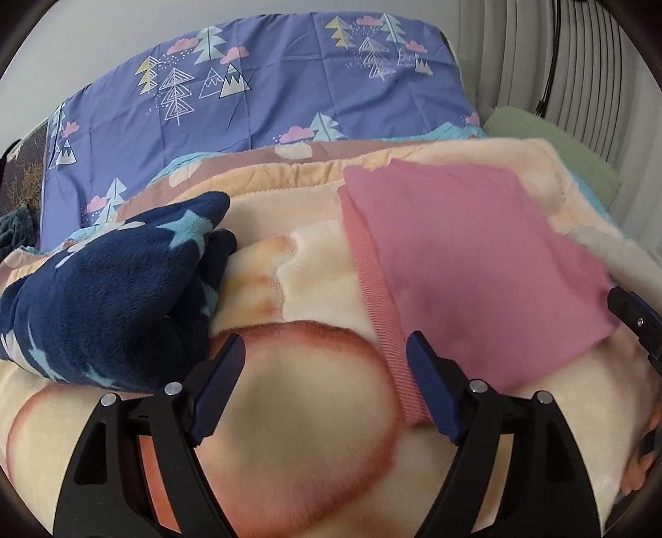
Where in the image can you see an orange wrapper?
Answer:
I don't see any orange wrapper in this image.
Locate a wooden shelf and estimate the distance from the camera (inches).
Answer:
I can't find the wooden shelf in this picture.
